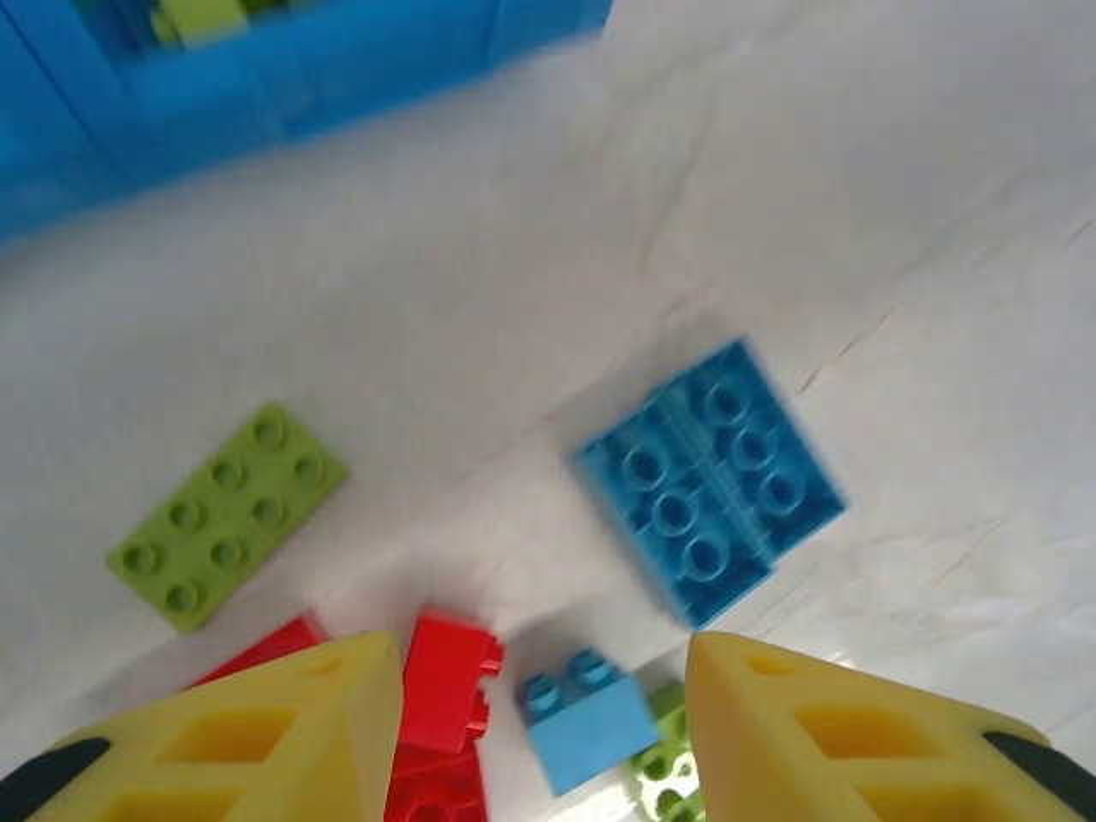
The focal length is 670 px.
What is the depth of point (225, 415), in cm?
20.5
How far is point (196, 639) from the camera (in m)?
0.194
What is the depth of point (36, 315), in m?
0.202
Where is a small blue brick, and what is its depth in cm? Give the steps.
Location: (588, 718)
Edge pixels: (533, 743), (637, 688)
Apparent size = √((637 − 533)² + (743 − 688)²) = 118 px
Physical size ≈ 3.1 cm
Depth = focal length × physical size ÷ apparent size = 670 × 3.1 ÷ 118 = 17.6 cm
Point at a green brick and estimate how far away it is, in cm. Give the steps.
Location: (271, 475)
Edge pixels: (146, 598), (309, 435)
Apparent size = √((309 − 146)² + (598 − 435)²) = 231 px
Physical size ≈ 6.3 cm
Depth = focal length × physical size ÷ apparent size = 670 × 6.3 ÷ 231 = 18.3 cm
